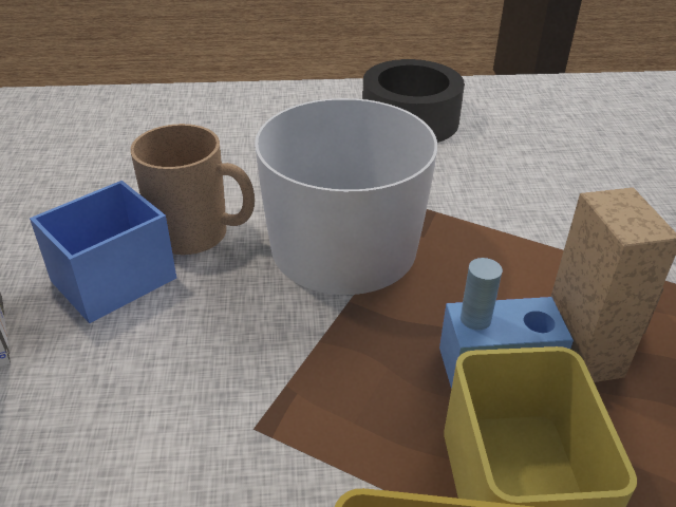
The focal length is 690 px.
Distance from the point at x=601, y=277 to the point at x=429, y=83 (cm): 40.6
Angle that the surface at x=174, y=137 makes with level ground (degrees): 89
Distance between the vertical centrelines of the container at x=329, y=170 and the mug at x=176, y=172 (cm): 13.7
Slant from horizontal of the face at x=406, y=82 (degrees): 90
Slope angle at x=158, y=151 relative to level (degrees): 89
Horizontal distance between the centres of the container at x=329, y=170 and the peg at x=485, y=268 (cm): 15.9
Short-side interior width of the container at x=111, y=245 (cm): 5.9
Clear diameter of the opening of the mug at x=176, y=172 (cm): 6.5
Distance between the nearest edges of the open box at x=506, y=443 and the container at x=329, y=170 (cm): 12.7
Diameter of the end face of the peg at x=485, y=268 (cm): 2.1
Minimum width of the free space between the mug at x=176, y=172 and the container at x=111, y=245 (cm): 0.7
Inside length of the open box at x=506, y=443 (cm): 9.3
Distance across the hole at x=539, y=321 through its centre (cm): 2.1
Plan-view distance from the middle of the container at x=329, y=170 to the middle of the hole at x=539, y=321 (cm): 18.6
